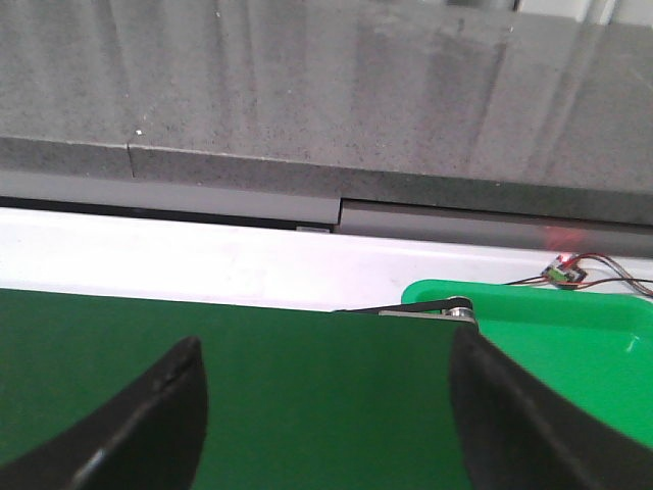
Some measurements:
Range to the spot at pixel (260,374)?
A) 34.7 cm
B) 157.0 cm
C) 73.8 cm
D) 16.3 cm
Answer: A
How far away does the spot at pixel (470,196) sit from the point where this was shot?
A) 384.6 cm
B) 53.0 cm
C) 102.7 cm
D) 198.7 cm
Answer: B
The spot at pixel (395,139) is how far from the camera?
A) 56.7 cm
B) 26.8 cm
Answer: A
What's the spatial distance between the spot at pixel (147,448) and the spot at pixel (260,374)?
A) 27.5 cm
B) 10.4 cm
C) 6.4 cm
D) 16.9 cm
Answer: A
For the log: distance between the spot at pixel (395,139) and the spot at pixel (463,22)?
A) 29.9 cm
B) 48.1 cm
Answer: B
How far off is the spot at pixel (463,22) from whoever took this picture?
A) 194.9 cm
B) 92.0 cm
Answer: B
Can you tell me whether the spot at pixel (378,44) or the spot at pixel (430,382) is closer to the camera?
A) the spot at pixel (378,44)
B) the spot at pixel (430,382)
Answer: B
